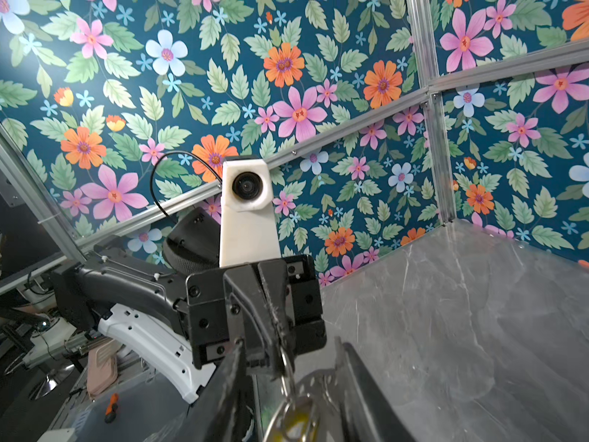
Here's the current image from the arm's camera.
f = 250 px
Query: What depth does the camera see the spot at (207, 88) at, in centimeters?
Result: roughly 59.1 centimeters
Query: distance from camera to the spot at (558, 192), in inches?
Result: roughly 21.1 inches
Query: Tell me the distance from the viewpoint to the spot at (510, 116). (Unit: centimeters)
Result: roughly 56.1 centimeters
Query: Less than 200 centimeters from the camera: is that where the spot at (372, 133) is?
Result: yes
